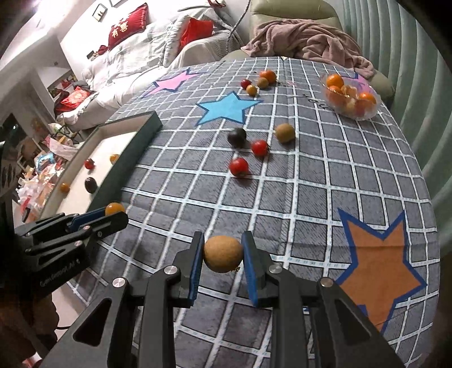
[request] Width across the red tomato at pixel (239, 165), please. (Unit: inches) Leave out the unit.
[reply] 0.8
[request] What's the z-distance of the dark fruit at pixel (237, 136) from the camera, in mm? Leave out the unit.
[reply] 213
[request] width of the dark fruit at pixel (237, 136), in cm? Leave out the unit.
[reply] 2.4
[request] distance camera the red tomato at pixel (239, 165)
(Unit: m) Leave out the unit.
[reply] 0.187
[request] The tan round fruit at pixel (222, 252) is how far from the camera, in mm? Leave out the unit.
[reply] 98
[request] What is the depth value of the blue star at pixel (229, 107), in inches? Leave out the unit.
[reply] 11.5
